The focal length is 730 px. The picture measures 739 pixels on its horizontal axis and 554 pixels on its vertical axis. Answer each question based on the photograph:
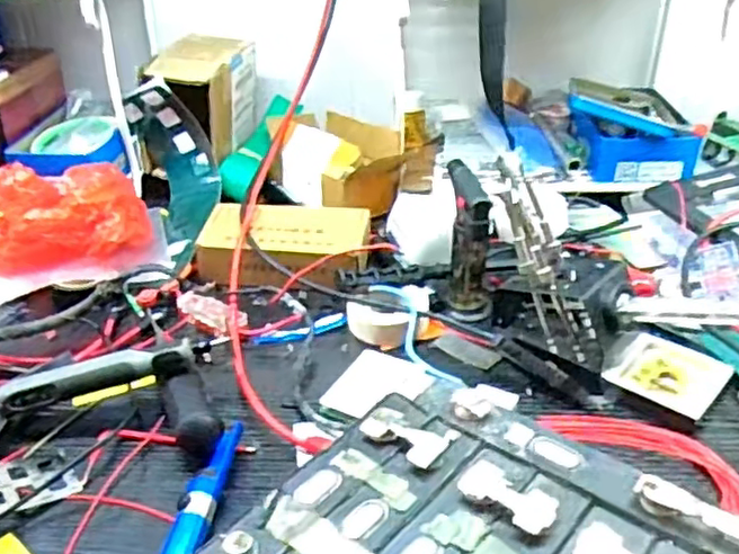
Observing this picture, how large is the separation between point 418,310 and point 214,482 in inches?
8.71

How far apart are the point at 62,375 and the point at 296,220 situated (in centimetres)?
26.5

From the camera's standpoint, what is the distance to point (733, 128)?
2.835 ft

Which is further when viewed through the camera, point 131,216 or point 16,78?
point 16,78

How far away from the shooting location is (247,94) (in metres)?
0.80

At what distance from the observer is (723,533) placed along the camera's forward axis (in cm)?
30.3

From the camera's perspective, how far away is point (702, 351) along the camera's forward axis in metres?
0.56

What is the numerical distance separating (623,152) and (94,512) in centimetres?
58.5

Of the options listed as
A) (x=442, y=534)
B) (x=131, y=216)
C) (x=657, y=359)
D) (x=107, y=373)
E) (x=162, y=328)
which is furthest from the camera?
(x=131, y=216)

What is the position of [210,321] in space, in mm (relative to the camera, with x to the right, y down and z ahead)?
(-131, 37, 592)

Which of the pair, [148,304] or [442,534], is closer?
[442,534]

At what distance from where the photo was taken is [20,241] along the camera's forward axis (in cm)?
61.7

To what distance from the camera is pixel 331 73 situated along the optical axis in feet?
2.77

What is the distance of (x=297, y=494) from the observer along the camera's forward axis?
32.6 cm

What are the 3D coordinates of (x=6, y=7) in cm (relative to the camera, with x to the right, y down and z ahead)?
(-42.9, -31.9, 83.6)

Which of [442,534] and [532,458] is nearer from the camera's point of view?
[442,534]

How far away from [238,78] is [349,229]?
0.23 metres

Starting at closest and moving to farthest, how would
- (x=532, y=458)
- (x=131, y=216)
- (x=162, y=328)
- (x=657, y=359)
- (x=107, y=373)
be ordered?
(x=532, y=458), (x=107, y=373), (x=657, y=359), (x=162, y=328), (x=131, y=216)

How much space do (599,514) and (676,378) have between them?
0.24m

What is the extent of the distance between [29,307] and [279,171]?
0.30 meters

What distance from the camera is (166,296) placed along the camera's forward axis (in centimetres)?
61.6

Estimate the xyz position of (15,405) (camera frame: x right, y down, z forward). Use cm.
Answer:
(-24.2, 8.8, 48.4)

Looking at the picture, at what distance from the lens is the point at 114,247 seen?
0.65 m
